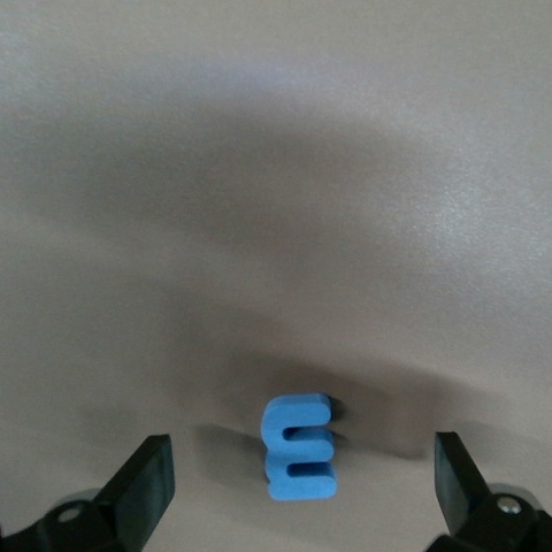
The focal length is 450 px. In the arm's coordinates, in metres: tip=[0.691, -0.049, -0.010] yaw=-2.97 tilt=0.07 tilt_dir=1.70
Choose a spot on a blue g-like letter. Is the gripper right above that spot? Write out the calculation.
Blue g-like letter: pixel (299, 470)
Where the gripper would land: (304, 439)
Gap right in the image: about -0.001 m
Gap up in the image: about -0.007 m
Image right, in the arm's axes = (cos(yaw), sin(yaw)) = (cos(-2.97), sin(-2.97)) = (-0.985, -0.171)
Image up, in the arm's axes = (-sin(yaw), cos(yaw)) = (0.171, -0.985)
Move = gap right * image right + gap up * image up = -0.001 * (-0.985, -0.171) + (-0.007) * (0.171, -0.985) = (0.000, 0.007) m
Goal = tip + move = (0.691, -0.049) + (0.000, 0.007) = (0.691, -0.042) m
Distance to move = sqrt(0.000^2 + 0.007^2) = 0.007 m
Lined up (within 0.02 m)? 0.007 < 0.02, so yes
